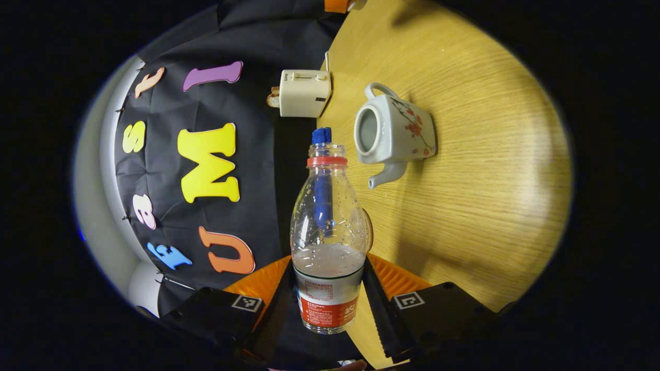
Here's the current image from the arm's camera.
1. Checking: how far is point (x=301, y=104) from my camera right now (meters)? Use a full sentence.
In this image, the depth of point (x=301, y=104) is roughly 0.461 m.
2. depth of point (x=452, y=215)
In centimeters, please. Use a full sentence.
The depth of point (x=452, y=215) is 10.6 cm.
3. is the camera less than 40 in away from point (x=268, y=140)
yes
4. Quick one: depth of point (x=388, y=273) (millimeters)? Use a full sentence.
Point (x=388, y=273) lies at roughly 94 mm from the camera.
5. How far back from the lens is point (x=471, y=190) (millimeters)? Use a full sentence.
Point (x=471, y=190) has a depth from the camera of 87 mm.
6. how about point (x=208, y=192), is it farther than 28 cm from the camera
yes
